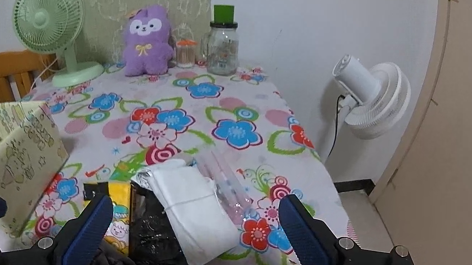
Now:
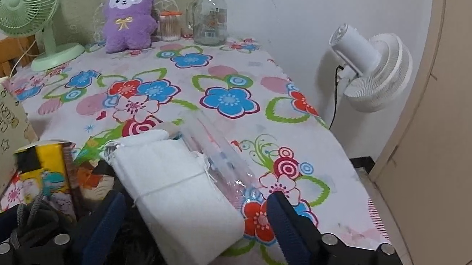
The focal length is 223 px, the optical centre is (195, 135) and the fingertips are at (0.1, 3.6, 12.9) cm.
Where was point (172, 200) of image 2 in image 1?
[192, 212]
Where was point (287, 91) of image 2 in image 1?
[288, 124]
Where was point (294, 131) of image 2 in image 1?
[290, 162]
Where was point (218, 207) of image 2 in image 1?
[224, 222]
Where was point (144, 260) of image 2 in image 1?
[170, 254]
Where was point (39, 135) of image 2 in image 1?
[69, 153]
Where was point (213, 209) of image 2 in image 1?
[221, 223]
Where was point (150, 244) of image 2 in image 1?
[174, 242]
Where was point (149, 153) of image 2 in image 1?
[177, 176]
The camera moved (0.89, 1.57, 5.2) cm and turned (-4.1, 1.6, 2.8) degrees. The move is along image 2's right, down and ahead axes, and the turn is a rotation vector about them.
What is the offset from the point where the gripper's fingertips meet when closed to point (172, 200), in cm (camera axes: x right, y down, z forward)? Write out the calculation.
In image 1: (192, 212)
Lens distortion: small
Corrected for the turn = (192, 212) rotated by (4.1, -1.6, -2.8) degrees = (189, 195)
Parallax in x = 189 - 172 = 17 px
Pixels from centre = 189 - 195 = -6 px
Depth = (focal length · move right - pixels from centre · move ahead) / parallax = (223 · 0.89 - (-6) · 5.2) / 17 = (198.47 - (-31.2)) / 17 = 229.67 / 17 = 13.5 cm
Right of the camera ≈ -1.4 cm
Down from the camera ≈ 4.1 cm
Offset = (right, down, depth) - fingertips = (-1.4, 4.1, 13.5) - (0.1, 3.6, 12.9) = (-1.5, 0.5, 0.6) cm
Between the fingers? yes
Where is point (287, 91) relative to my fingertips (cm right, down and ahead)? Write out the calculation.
In image 1: (288, 124)
Lens distortion: too large to triangulate
Depth by eye ≈ 32.5 cm
Right of the camera ≈ 14.6 cm
Down from the camera ≈ -7.0 cm
Offset = (right, down, depth) - fingertips = (14.6, -7.0, 32.5) - (0.1, 3.6, 12.9) = (14.5, -10.6, 19.6) cm
Between the fingers? no
